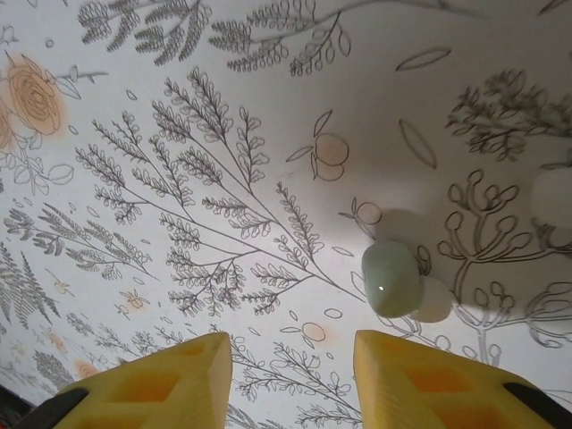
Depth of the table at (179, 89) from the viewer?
0.104 meters
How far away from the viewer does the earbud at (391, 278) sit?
0.089 meters
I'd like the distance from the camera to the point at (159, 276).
0.153 meters
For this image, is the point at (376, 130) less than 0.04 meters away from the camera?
No
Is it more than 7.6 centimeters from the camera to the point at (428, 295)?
Yes
